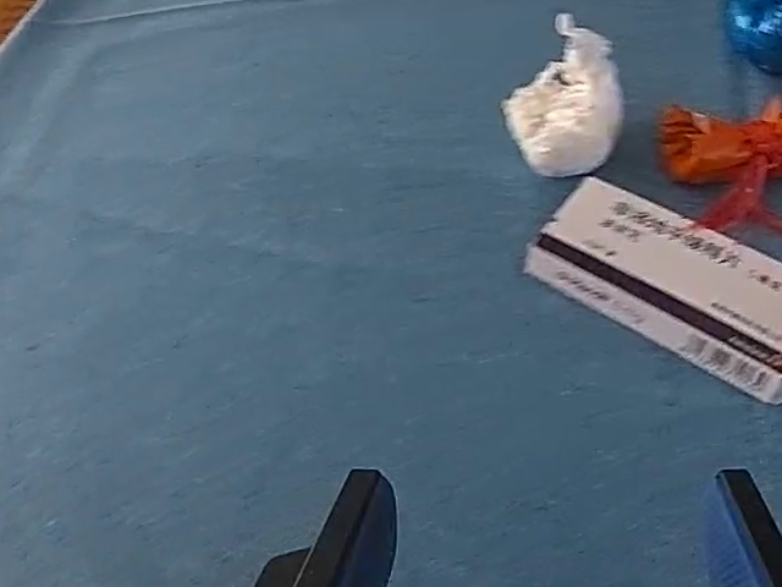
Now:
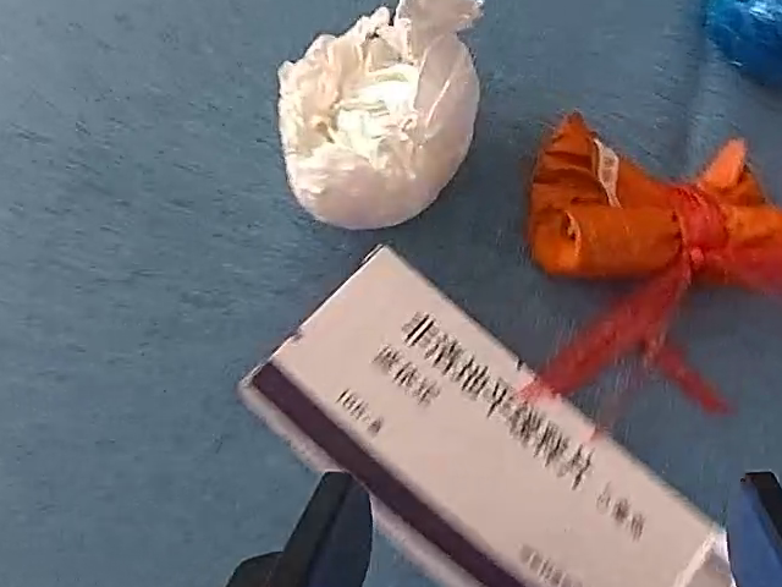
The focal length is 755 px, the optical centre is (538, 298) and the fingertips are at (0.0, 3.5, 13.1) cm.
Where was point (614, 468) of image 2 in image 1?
[753, 258]
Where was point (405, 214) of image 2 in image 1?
[596, 161]
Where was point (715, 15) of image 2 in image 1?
[740, 40]
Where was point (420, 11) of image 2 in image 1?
[582, 45]
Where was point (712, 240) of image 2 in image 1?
[772, 144]
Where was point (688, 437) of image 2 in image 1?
out of view
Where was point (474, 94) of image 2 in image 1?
[620, 94]
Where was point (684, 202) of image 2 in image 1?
[752, 127]
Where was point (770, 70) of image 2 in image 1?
out of view
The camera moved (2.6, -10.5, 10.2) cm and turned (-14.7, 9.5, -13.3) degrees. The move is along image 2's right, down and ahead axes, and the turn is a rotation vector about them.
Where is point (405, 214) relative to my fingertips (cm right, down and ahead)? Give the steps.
Match in image 1: (596, 161)
Lens distortion: small
With the camera's turn undone = (596, 161) rotated by (14.7, -9.5, 13.3) degrees = (527, -48)
Shift in y = -48 − 214 = -262 px
Pixels from centre = -48 − 298 = -346 px
Depth = (focal length × move down − pixels from centre × move ahead) ÷ shift = (755 × (-10.5) − (-346) × 10.2) ÷ (-262) = (-7927.5 − (-3529.2)) ÷ (-262) = -4398.3 ÷ (-262) = 16.8 cm
Right of the camera = (x − centre x) × depth ÷ focal length = (405 − 538) × 16.8 ÷ 755 = -3.0 cm
Down from the camera = (y − centre y) × depth ÷ focal length = (214 − 298) × 16.8 ÷ 755 = -1.9 cm
Offset = (right, down, depth) − fingertips = (-3.0, -1.9, 16.8) − (0.0, 3.5, 13.1) = (-3.0, -5.4, 3.7) cm
If I closed now, would that point be between the fingertips? no
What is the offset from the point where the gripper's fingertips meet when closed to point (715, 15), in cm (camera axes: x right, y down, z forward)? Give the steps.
Match in image 1: (740, 40)
Lens distortion: noticeable, but triangulation still works here
With the camera's turn undone = (740, 40) rotated by (14.7, -9.5, 13.3) degrees = (708, -139)
Shift in y = -139 − 15 = -154 px
Pixels from centre = -139 − 298 = -437 px
Depth = (focal length × move down − pixels from centre × move ahead) ÷ shift = (755 × (-10.5) − (-437) × 10.2) ÷ (-154) = (-7927.5 − (-4457.4)) ÷ (-154) = -3470.1 ÷ (-154) = 22.5 cm
Right of the camera ≈ 5.7 cm
Down from the camera ≈ -9.1 cm
Offset = (right, down, depth) − fingertips = (5.7, -9.1, 22.5) − (0.0, 3.5, 13.1) = (5.7, -12.6, 9.4) cm
If I closed now, would that point be between the fingertips? no
